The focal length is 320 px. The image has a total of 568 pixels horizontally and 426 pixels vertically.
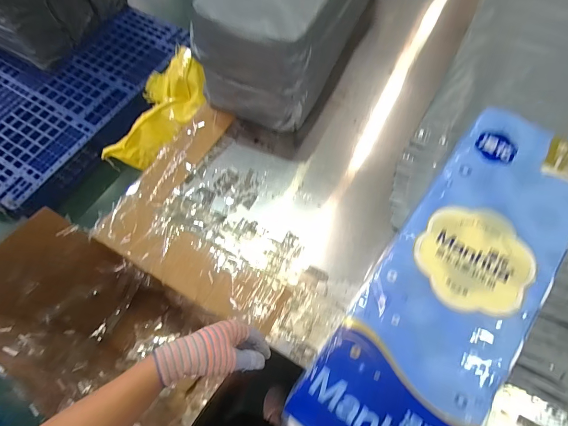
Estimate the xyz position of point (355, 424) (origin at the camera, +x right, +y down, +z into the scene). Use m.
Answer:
(0.089, 0.265, 0.382)

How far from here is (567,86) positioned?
72.3cm

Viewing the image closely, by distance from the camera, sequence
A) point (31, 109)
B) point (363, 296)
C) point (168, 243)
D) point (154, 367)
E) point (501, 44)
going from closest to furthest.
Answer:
1. point (154, 367)
2. point (363, 296)
3. point (168, 243)
4. point (501, 44)
5. point (31, 109)

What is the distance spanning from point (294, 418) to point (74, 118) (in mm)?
1804

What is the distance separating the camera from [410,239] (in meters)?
0.48

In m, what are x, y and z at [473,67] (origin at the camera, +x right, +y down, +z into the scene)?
(0.445, -0.339, 0.799)

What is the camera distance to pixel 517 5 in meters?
0.91

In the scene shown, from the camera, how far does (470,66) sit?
80.3 centimetres

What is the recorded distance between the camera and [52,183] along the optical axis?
59.17 inches

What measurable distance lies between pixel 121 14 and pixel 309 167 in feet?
6.78

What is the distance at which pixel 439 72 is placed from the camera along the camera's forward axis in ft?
2.68

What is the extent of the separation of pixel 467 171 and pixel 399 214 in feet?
0.45

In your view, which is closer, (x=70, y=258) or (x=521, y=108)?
(x=70, y=258)

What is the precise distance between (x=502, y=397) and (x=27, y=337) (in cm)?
77.4

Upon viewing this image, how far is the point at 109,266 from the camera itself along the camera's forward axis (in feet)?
2.27

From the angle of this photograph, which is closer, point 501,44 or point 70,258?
point 70,258

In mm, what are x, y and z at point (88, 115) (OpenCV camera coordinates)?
(-982, -482, 1635)

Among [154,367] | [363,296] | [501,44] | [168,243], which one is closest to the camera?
[154,367]

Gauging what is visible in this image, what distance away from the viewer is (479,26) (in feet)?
2.79

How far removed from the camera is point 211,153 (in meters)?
0.71

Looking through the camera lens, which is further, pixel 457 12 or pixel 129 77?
pixel 129 77

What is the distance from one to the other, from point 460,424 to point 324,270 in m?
0.29

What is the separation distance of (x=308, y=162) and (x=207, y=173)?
0.22 meters
